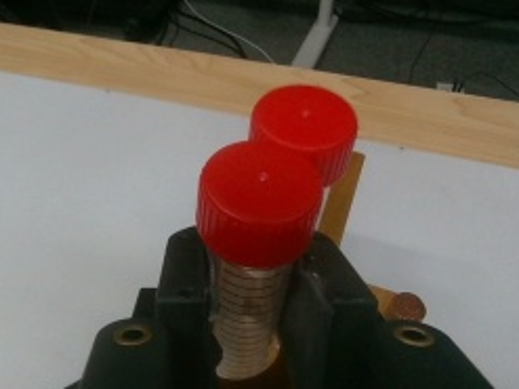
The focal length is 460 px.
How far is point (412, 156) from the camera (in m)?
0.266
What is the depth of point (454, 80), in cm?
134.4
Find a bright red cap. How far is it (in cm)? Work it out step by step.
Position in the image: (259, 183)
Edge pixels: (249, 266), (267, 143)
Apparent span = √((267 − 249)² + (266 − 143)²) = 124 px
True span ≈ 2.2 cm
Distance from the camera = focal length × true span / apparent span = 460 × 2.2 / 124 = 8.2 cm
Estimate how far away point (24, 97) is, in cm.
32.4
